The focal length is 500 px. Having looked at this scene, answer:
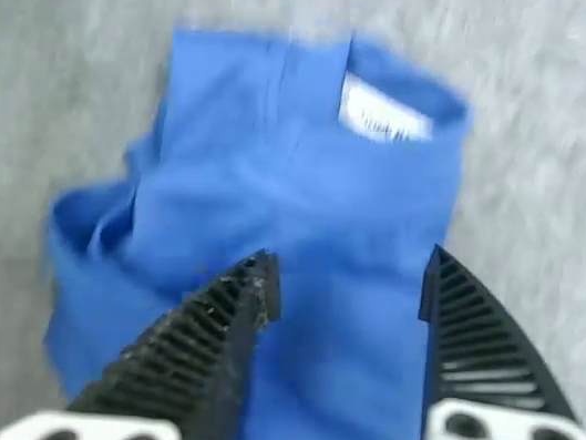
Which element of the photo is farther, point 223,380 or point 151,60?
point 151,60

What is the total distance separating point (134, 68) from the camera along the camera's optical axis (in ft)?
0.498

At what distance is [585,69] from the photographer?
159mm

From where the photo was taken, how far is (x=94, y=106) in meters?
0.156

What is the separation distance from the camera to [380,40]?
0.499 ft

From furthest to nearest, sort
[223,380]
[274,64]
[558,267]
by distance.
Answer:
[558,267]
[274,64]
[223,380]

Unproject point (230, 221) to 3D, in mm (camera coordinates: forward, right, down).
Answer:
(162, -20, 0)

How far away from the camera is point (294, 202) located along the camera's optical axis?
0.534ft

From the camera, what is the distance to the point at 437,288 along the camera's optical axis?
110 millimetres

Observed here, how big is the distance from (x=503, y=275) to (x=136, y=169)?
0.135 m

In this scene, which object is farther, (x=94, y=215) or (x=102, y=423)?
(x=94, y=215)

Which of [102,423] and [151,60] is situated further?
[151,60]

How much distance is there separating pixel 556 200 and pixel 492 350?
0.343 ft

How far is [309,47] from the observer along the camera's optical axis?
149 millimetres

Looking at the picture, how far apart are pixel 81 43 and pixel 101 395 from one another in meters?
0.106

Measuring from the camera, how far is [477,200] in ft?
0.568

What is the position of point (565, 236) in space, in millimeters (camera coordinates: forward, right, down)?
(181, 99, 6)

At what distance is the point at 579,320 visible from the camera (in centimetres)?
19.6

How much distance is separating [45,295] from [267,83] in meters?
0.107

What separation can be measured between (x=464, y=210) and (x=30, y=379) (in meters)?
0.170

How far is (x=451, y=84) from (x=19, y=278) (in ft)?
0.520

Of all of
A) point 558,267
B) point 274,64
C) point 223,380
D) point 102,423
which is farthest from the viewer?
point 558,267

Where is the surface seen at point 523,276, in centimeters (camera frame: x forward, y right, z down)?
(18.6, 8.5, 2.1)
